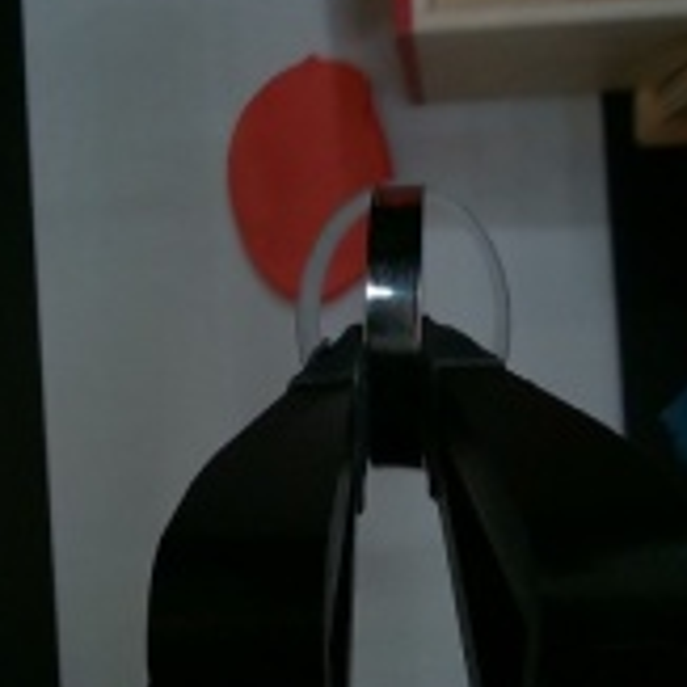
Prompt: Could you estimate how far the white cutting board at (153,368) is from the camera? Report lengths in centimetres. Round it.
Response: 30

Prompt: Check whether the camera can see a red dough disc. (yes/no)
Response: yes

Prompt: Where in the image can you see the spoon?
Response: spoon not found

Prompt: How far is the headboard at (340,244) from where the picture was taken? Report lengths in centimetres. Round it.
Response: no headboard in view

